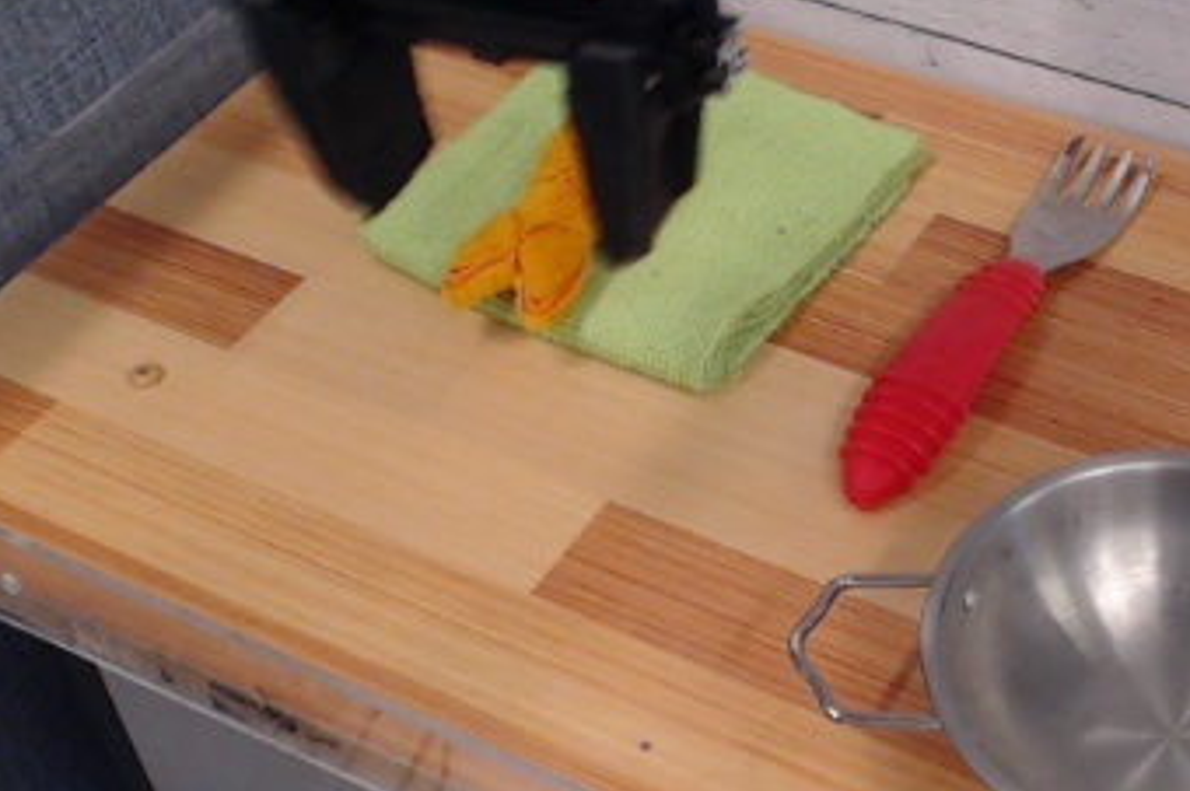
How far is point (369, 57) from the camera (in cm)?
40.3
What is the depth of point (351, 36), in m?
0.394
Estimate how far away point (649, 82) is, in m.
0.363
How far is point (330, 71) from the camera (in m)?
0.390
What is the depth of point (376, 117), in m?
0.408
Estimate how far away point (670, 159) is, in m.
0.400
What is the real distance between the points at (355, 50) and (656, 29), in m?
0.069
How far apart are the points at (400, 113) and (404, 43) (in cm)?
1.4
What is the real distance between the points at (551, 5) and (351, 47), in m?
0.045
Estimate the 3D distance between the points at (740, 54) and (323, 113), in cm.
8.2
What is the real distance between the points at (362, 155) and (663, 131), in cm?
6.9
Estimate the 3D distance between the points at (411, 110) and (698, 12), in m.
0.085
